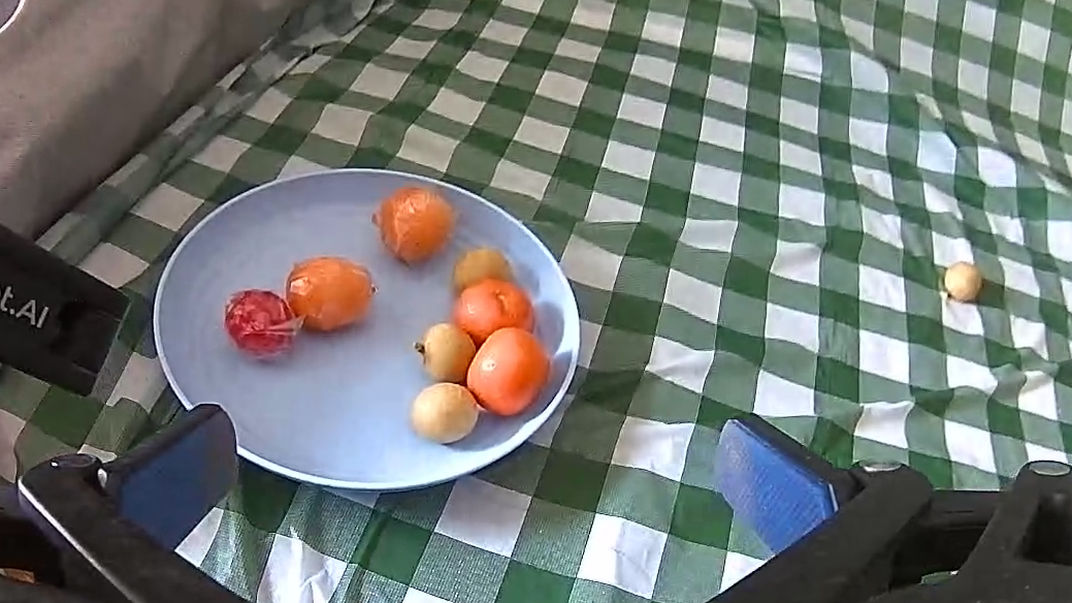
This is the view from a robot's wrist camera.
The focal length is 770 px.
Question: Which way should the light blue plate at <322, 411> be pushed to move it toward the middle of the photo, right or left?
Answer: Right.

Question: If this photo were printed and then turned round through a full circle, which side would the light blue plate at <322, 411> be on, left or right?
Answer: Left.

